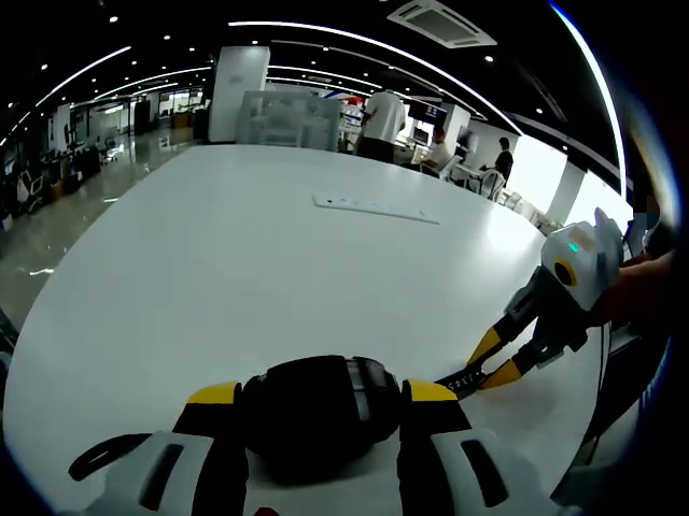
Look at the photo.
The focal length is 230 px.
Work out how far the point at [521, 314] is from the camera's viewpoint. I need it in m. 0.172 m
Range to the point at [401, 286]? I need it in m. 0.278 m
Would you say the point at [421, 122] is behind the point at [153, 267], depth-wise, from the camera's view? yes
